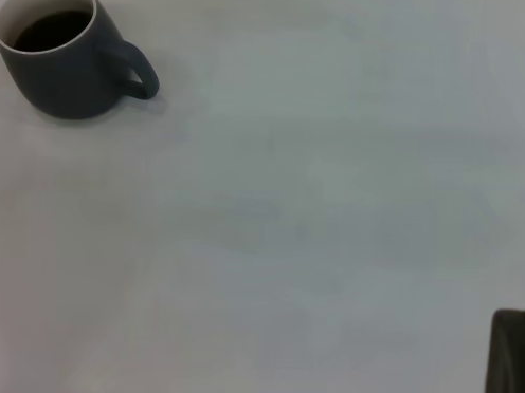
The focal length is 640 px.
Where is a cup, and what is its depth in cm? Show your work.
Location: (67, 56)
Opposite edges: (24, 94), (111, 22)
Size in the image = √((111 − 24)² + (94 − 22)²) = 113 px
Actual size ≈ 9.8 cm
Depth = focal length × actual size ÷ size in the image = 640 × 9.8 ÷ 113 = 55.5 cm
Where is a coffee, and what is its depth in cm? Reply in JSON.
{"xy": [53, 31], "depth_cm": 55.7}
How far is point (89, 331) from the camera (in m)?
0.482
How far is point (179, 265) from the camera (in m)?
0.507
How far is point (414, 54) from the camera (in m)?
0.614
